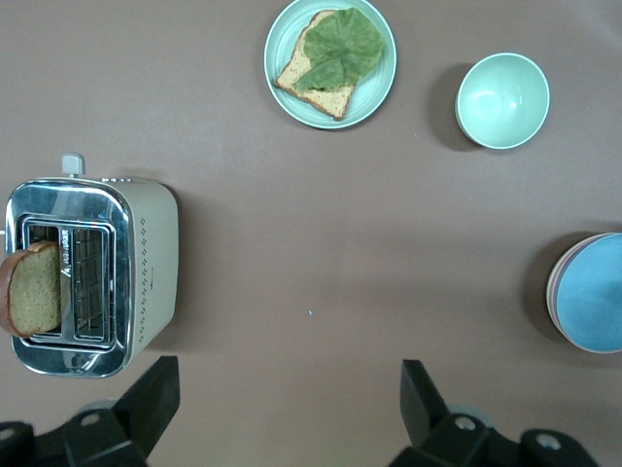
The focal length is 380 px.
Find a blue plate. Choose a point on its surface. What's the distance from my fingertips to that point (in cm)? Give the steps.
Where the fingertips would meet: at (290, 380), depth ≈ 16.4 cm
Blue plate: at (372, 89), depth ≈ 58.1 cm
Forward = object depth − fingertip depth = 58.1 − 16.4 = 41.7 cm
Right of the fingertips ≈ 10.1 cm
Down from the fingertips ≈ -29.0 cm
Distance = √(forward² + right² + down²) = √(41.7² + 10.1² + (-29.0)²) = 51.8 cm
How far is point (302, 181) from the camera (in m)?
0.610
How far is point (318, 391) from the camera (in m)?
0.662
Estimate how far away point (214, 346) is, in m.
0.650
